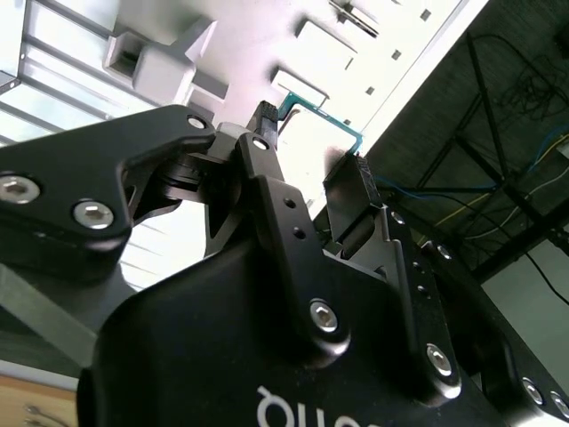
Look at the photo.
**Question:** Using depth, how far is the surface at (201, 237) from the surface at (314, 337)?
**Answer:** 41.5 centimeters

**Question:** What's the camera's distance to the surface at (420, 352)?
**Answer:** 7.4 centimeters

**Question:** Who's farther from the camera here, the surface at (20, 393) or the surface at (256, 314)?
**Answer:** The surface at (20, 393)

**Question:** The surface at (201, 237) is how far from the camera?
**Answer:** 46.3 centimeters

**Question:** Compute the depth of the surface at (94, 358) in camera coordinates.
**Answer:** 5.6 centimeters

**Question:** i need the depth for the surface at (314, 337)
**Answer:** 6.3 centimeters

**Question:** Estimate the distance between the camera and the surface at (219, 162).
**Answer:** 10.9 centimeters

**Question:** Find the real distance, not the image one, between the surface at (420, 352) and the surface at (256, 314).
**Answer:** 3.6 centimeters

